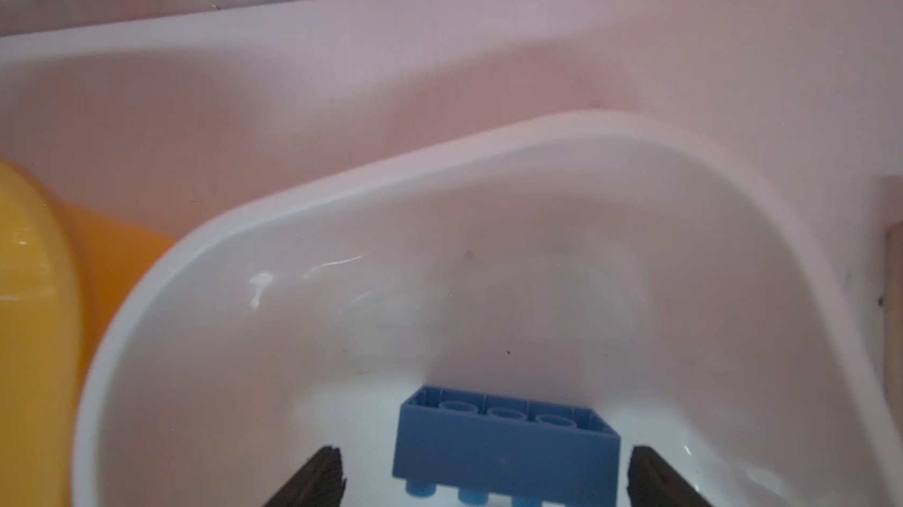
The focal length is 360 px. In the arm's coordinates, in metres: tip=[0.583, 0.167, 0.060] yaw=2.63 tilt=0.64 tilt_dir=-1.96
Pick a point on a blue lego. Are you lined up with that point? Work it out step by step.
Blue lego: pixel (531, 451)
Going straight down, the gripper lands at: (478, 456)
Error right in the image ≈ 0.015 m
Error up in the image ≈ 0.002 m
Image right, in the arm's axes = (cos(yaw), sin(yaw)) = (cos(2.63), sin(2.63)) = (-0.872, 0.490)
Image up, in the arm's axes = (-sin(yaw), cos(yaw)) = (-0.490, -0.872)
Move = error right × image right + error up × image up = 0.015 × (-0.872, 0.490) + 0.002 × (-0.490, -0.872) = (-0.014, 0.006) m
Target = tip + move = (0.583, 0.167) + (-0.014, 0.006) = (0.569, 0.173) m
Length of the move = √((-0.014)² + 0.006²) = 0.015 m
Lined up (within 0.02 m)? 0.015 < 0.02, so yes
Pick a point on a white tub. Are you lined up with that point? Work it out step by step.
White tub: pixel (567, 258)
Going straight down, the gripper lands at: (478, 456)
Error right in the image ≈ 0.031 m
Error up in the image ≈ 0.057 m
Image right, in the arm's axes = (cos(yaw), sin(yaw)) = (cos(2.63), sin(2.63)) = (-0.872, 0.490)
Image up, in the arm's axes = (-sin(yaw), cos(yaw)) = (-0.490, -0.872)
Move = error right × image right + error up × image up = 0.031 × (-0.872, 0.490) + 0.057 × (-0.490, -0.872) = (-0.055, -0.035) m
Target = tip + move = (0.583, 0.167) + (-0.055, -0.035) = (0.528, 0.132) m
Length of the move = √((-0.055)² + (-0.035)²) = 0.065 m
Lined up (within 0.02 m)? 0.065 ≥ 0.02, so no
